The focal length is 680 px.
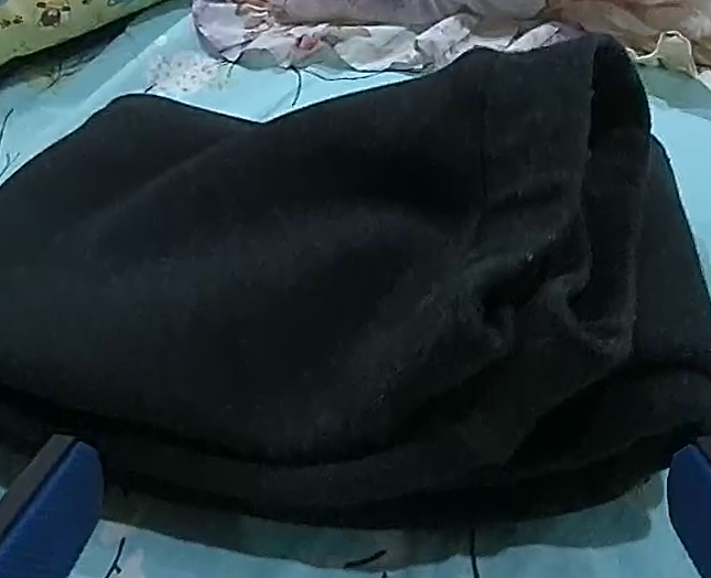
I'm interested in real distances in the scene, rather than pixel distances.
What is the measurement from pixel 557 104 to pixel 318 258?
7.1cm

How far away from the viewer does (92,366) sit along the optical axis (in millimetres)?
166

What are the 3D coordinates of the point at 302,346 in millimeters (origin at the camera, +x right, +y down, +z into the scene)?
(-13, 14, 163)

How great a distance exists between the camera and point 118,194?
0.777 ft

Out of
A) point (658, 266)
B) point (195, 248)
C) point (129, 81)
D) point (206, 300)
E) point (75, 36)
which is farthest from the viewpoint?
point (75, 36)

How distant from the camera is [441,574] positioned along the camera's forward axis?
0.160 metres

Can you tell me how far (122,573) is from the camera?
172 mm

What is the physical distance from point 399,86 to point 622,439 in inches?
4.46

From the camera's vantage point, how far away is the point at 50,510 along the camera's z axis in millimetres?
95

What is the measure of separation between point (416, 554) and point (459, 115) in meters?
0.114

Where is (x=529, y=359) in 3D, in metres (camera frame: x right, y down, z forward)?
(0.033, 0.014, 0.127)

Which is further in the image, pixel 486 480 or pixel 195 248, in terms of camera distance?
pixel 195 248

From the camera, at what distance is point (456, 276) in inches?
5.76

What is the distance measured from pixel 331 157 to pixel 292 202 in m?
0.017

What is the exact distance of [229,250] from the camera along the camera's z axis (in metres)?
0.187

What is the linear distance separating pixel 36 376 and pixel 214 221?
0.227ft

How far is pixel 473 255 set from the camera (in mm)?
155

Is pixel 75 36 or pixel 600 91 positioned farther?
pixel 75 36

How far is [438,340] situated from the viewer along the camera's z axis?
131 mm

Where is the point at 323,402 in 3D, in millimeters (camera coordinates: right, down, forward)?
(-7, 26, 157)

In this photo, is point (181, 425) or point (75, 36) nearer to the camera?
point (181, 425)

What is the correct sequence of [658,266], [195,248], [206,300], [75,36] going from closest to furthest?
1. [658,266]
2. [206,300]
3. [195,248]
4. [75,36]

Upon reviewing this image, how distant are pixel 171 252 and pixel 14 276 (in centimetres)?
5.4
